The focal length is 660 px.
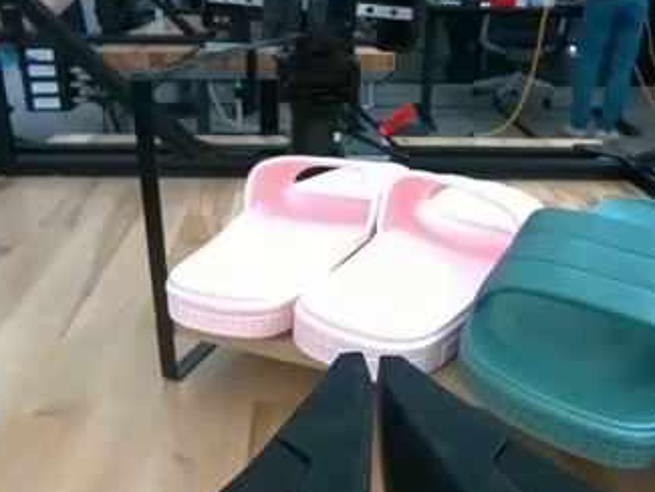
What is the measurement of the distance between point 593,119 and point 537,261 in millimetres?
4119

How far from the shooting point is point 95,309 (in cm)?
46.7

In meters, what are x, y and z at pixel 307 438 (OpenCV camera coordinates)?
(-0.002, 0.022, 0.073)

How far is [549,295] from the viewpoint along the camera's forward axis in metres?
0.292

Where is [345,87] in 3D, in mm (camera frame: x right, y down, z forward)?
(20, -171, 719)

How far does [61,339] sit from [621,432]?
0.341m

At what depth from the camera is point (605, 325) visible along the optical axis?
0.287 m

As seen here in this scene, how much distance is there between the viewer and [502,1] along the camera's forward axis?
13.094 feet

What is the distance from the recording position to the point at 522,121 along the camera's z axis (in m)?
4.171

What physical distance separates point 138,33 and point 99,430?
5.845 ft

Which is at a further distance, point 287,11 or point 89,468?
point 287,11

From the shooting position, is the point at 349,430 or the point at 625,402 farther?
the point at 625,402

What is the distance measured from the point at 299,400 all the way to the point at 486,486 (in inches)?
12.59

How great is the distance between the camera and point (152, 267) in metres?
0.362

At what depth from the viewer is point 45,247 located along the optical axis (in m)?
0.567

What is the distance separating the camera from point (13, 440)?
1.114 feet

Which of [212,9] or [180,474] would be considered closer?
[180,474]

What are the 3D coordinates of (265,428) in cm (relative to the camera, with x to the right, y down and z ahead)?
(-3.4, 9.8, 35.1)

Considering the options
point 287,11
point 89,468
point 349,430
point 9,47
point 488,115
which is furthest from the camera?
point 488,115

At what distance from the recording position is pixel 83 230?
0.602 metres

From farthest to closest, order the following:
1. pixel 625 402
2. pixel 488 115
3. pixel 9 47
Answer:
pixel 488 115
pixel 9 47
pixel 625 402

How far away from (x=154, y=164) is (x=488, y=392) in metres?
0.193

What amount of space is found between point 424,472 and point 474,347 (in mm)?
227
